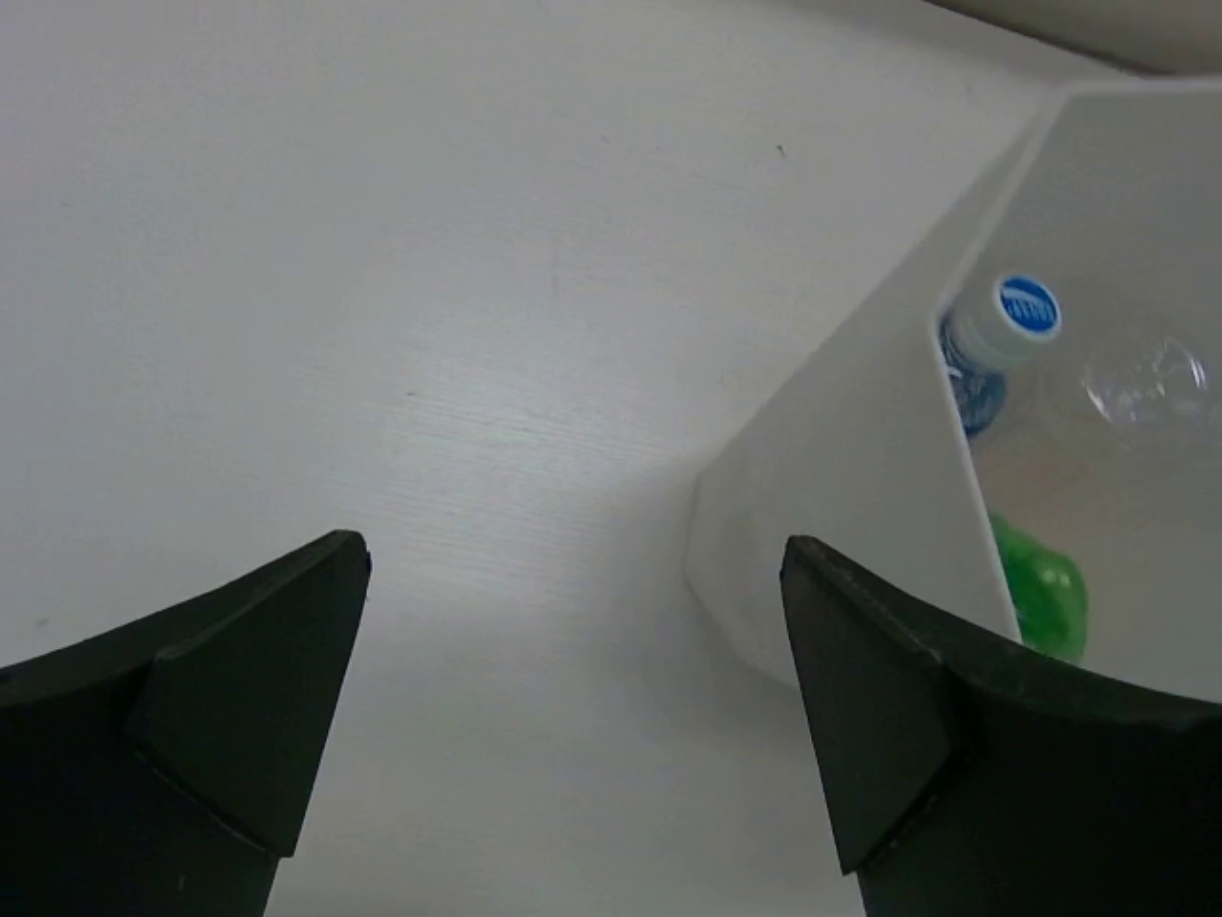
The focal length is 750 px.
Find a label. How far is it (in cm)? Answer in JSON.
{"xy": [1028, 304], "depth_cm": 28.2}
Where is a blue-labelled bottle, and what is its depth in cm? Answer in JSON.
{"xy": [995, 333], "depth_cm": 28.6}
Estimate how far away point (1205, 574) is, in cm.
29.6
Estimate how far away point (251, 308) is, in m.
0.429
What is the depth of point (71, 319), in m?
0.409
